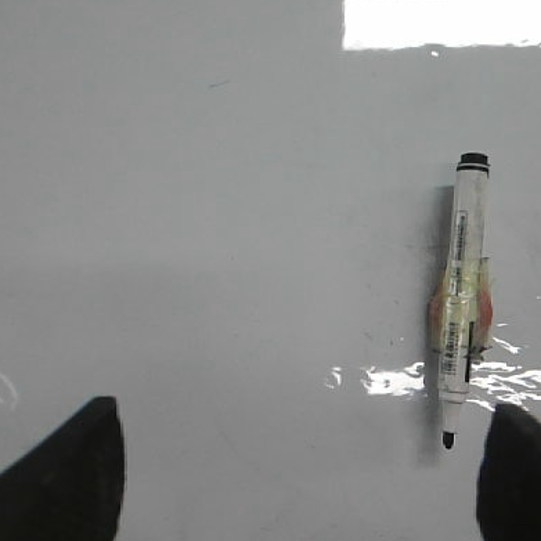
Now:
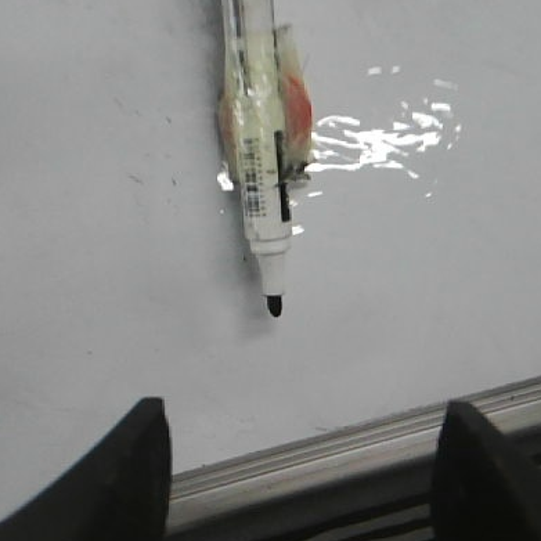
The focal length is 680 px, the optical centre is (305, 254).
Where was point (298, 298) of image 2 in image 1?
[460, 443]
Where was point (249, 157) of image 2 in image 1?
[451, 334]
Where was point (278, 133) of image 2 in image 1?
[472, 323]
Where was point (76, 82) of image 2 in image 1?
[346, 269]
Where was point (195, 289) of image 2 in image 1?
[390, 419]
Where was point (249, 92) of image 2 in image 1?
[459, 293]
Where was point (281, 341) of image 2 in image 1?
[445, 474]
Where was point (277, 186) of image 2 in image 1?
[466, 356]
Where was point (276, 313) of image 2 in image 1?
[448, 446]
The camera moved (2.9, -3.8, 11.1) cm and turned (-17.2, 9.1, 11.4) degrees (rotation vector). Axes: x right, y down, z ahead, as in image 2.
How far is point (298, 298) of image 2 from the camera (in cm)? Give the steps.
Same point in image 1: (460, 443)
Lens distortion: small
Corrected for the turn = (460, 443) rotated by (17.2, -9.1, -11.4) degrees = (359, 211)
Shift in y = 211 - 298 = -87 px
Pixels from centre = 211 - 254 = -43 px
Depth = (focal length * move down - pixels from centre * move ahead) / shift = (680 * (-3.8) - (-43) * 11.1) / (-87) = (-2584 - (-477.3)) / (-87) = -2106.7 / (-87) = 24.2 cm
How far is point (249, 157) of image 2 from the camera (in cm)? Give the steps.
Same point in image 1: (451, 334)
Lens distortion: small
Corrected for the turn = (451, 334) rotated by (17.2, -9.1, -11.4) degrees = (334, 110)
Shift in x = 334 - 249 = 85 px
Pixels from centre = 334 - 305 = 29 px
Depth = (focal length * move right - pixels from centre * move ahead) / shift = (680 * 2.9 - 29 * 11.1) / 85 = (1972 - 321.9) / 85 = 1650.1 / 85 = 19.4 cm
